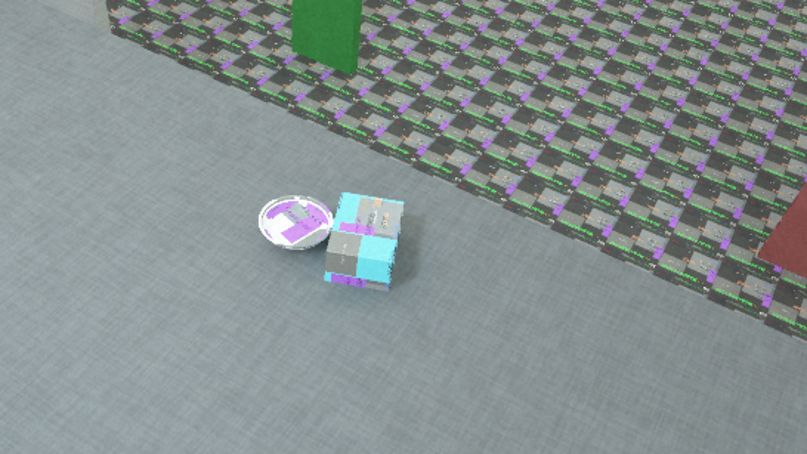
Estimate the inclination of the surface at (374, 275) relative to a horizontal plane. 90 degrees
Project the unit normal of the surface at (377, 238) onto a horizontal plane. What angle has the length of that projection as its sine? 0 degrees
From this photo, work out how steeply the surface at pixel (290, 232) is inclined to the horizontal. 0 degrees
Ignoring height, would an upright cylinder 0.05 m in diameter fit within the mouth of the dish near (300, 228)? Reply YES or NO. YES
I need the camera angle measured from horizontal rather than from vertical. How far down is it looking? 44 degrees
